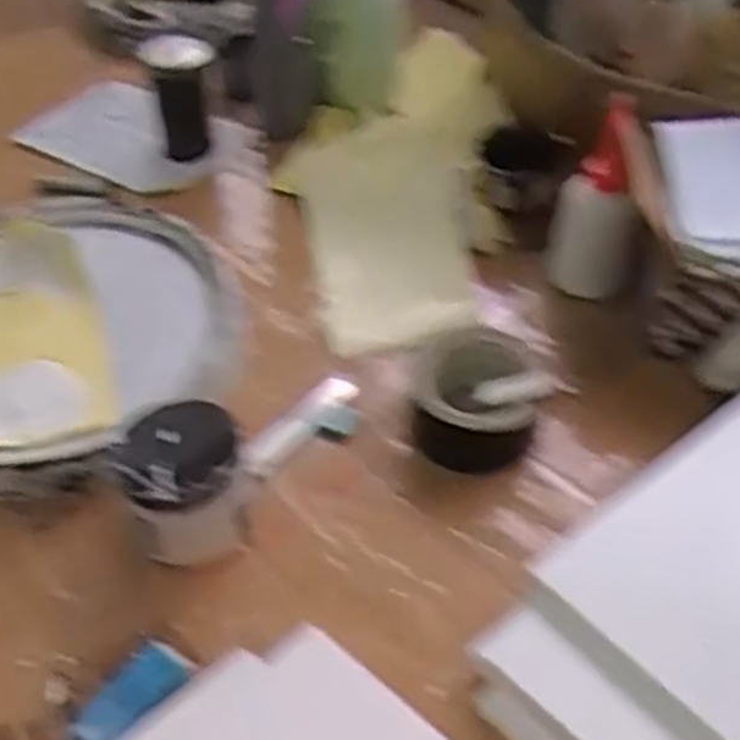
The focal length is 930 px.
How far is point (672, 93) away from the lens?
2.287ft

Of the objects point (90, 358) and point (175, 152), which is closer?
point (90, 358)

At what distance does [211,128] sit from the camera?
863 mm

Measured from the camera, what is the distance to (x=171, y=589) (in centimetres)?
59.4

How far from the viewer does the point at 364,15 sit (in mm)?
840

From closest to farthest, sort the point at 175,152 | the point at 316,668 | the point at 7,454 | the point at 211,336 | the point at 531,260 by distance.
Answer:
the point at 316,668 < the point at 7,454 < the point at 211,336 < the point at 531,260 < the point at 175,152

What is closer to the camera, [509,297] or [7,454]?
[7,454]

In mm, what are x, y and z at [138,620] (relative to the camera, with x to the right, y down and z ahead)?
(-148, 160, 581)

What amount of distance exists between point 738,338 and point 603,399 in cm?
12.4

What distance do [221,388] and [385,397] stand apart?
0.122 metres

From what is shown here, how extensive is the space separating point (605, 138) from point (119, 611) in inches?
18.85

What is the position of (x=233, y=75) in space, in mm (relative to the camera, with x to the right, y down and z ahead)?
(-134, -290, 916)

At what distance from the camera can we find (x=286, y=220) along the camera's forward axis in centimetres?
85.6

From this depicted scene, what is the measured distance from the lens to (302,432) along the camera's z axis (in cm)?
66.5

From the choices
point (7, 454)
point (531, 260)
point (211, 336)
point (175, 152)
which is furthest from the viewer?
point (175, 152)

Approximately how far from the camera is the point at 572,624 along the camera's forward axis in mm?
529

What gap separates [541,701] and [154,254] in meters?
0.455

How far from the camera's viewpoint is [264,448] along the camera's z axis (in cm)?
65.5

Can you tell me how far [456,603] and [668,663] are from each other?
8.18 inches

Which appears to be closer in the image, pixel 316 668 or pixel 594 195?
pixel 316 668

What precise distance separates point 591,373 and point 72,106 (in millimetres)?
543

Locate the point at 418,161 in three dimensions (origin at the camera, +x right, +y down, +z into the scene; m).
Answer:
(0.042, -0.180, 0.811)

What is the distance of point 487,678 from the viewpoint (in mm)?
532
